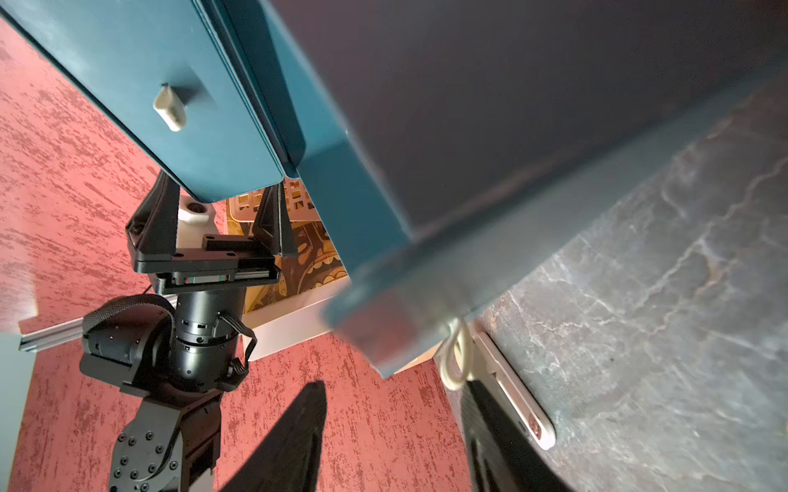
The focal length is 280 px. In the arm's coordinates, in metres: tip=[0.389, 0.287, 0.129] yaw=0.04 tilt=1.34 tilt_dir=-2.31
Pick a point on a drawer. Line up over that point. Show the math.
Drawer: at (124, 46)
Where the gripper would land: (675, 285)
Offset right in the picture ≈ -0.178 m
Offset up in the picture ≈ 0.010 m
Picture right, in the arm's axes = (cos(yaw), sin(yaw)) = (cos(0.04), sin(0.04)) = (0.999, 0.040)
Picture up, in the arm's axes = (-sin(yaw), cos(yaw)) = (-0.040, 0.999)
Move = offset right * picture right + offset up * picture up = -0.178 * (0.999, 0.040) + 0.010 * (-0.040, 0.999) = (-0.178, 0.003) m
Target = tip + move = (0.389, 0.287) + (-0.178, 0.003) = (0.211, 0.290) m
Length of the move = sqrt((-0.178)^2 + 0.003^2) = 0.178 m
Lined up to begin with (within 0.02 m)? 0.178 >= 0.02, so no
